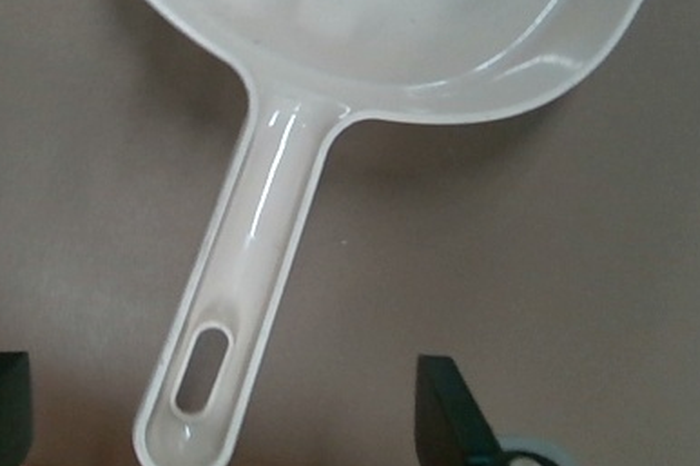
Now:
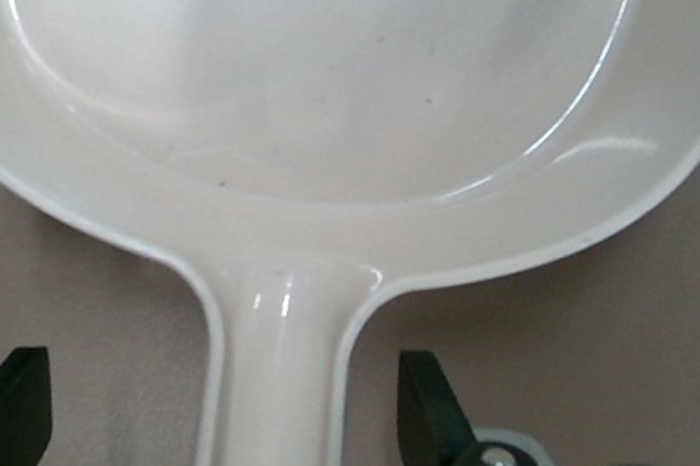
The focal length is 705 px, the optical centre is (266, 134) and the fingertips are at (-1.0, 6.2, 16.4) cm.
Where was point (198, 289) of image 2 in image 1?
[245, 93]
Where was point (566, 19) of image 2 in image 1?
out of view
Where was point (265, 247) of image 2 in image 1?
[286, 83]
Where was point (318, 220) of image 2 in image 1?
[320, 85]
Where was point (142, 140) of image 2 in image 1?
out of view
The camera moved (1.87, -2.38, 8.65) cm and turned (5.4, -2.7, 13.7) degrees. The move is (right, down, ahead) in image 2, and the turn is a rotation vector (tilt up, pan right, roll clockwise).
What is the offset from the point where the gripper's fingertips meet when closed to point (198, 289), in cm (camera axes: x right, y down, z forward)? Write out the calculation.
In image 1: (245, 93)
Lens distortion: small
Without the rotation = (245, 93) rotated by (-5.4, 2.7, -13.7) degrees = (277, 161)
Disparity in y = 161 - 289 = -128 px
Pixels from centre = 161 - 134 = 27 px
Depth = (focal length * move down - pixels from centre * move ahead) / disparity = (705 * (-2.38) - 27 * 8.65) / (-128) = (-1677.9 - 233.55) / (-128) = -1911.45 / (-128) = 14.9 cm
Right of the camera = (x - centre x) * depth / focal length = (198 - 266) * 14.9 / 705 = -1.4 cm
Down from the camera = (y - centre y) * depth / focal length = (289 - 134) * 14.9 / 705 = 3.3 cm
From the fingertips = (right, down, depth) - fingertips = (-1.4, 3.3, 14.9) - (-1.0, 6.2, 16.4) = (-0.4, -2.9, -1.5) cm
Between the fingers? no
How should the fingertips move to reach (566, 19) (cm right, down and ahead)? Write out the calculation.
In image 1: out of view, so can't triangulate
Estimated depth: about 21.3 cm
Right of the camera = (x - centre x) * depth / focal length = (566 - 266) * 21.3 / 705 = 9.1 cm
Down from the camera = (y - centre y) * depth / focal length = (19 - 134) * 21.3 / 705 = -3.5 cm
From the fingertips = (right, down, depth) - fingertips = (9.1, -3.5, 21.3) - (-1.0, 6.2, 16.4) = (10.1, -9.7, 4.9) cm
Between the fingers? no
